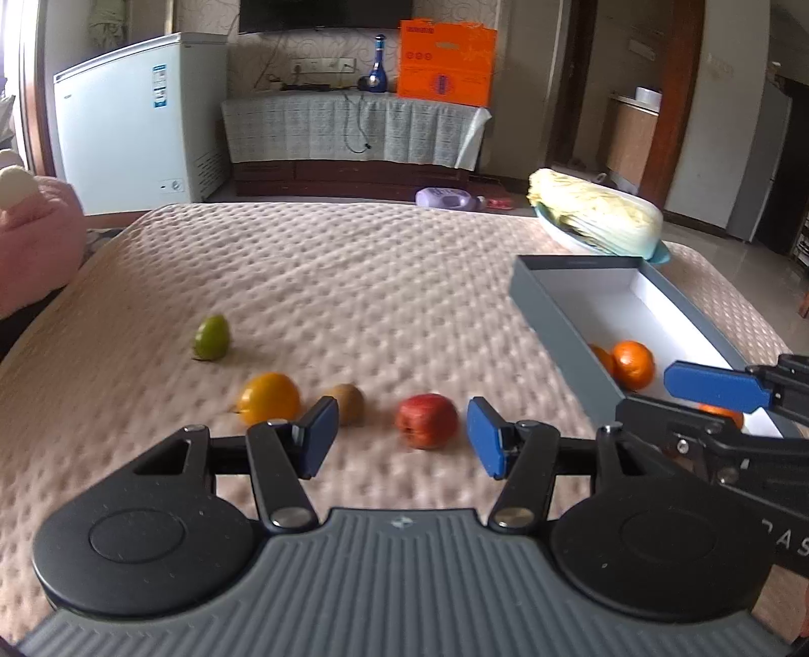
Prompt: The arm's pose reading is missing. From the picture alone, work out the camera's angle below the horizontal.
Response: about 39 deg

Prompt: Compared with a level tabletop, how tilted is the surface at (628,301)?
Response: about 2 deg

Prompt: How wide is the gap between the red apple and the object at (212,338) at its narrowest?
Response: about 5 inches

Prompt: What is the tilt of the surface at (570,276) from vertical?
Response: about 18 deg

